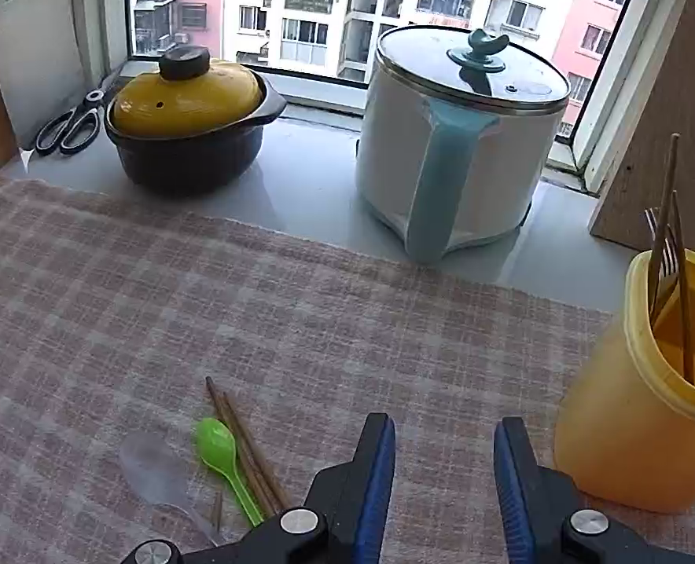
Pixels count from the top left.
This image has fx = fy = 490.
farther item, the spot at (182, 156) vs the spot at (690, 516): the spot at (182, 156)
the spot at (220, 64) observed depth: 43.8 cm
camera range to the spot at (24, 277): 36.6 cm
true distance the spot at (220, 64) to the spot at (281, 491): 38.7 cm
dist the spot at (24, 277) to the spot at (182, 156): 18.1 cm
